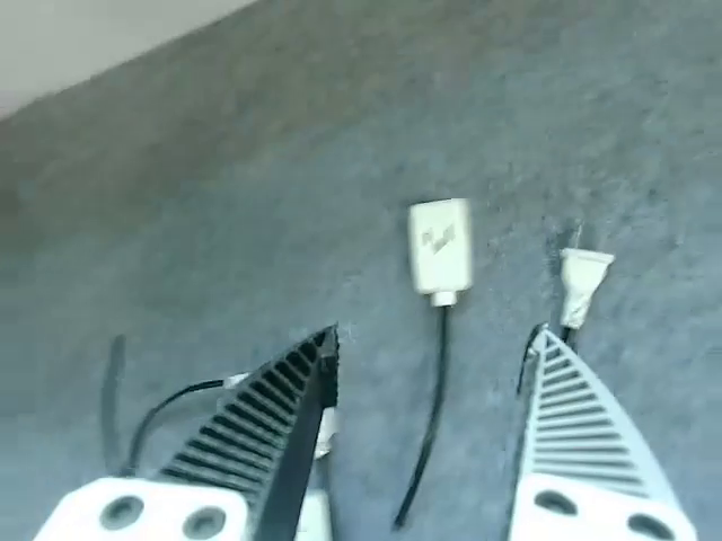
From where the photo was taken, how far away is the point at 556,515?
0.237ft

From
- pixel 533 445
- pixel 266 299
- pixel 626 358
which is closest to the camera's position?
pixel 533 445

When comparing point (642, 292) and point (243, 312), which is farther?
point (243, 312)

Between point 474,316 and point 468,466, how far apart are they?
82 millimetres

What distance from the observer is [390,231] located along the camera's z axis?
0.31 meters

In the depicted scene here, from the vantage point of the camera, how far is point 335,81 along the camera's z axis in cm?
34.1

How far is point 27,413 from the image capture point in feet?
1.33

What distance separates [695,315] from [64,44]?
462mm

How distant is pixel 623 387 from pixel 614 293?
0.155 ft

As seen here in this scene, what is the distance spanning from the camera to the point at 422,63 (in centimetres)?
31.9

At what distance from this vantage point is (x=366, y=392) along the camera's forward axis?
30.6 cm

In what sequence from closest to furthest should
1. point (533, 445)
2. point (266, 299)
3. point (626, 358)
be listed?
1. point (533, 445)
2. point (626, 358)
3. point (266, 299)

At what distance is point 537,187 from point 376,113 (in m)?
0.11

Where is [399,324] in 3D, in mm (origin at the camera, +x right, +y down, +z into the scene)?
(23, 30, 303)

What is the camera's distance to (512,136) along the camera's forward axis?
0.960 feet

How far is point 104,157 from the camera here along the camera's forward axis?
411 millimetres

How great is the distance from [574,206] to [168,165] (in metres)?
0.29

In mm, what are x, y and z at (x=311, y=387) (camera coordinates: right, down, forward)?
(-11, 25, 112)

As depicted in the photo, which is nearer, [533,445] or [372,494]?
[533,445]

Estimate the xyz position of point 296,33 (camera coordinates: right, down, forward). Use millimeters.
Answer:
(-46, -168, 358)

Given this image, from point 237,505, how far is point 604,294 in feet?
0.79

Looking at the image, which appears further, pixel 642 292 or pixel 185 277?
pixel 185 277

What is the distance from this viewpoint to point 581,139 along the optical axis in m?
0.28
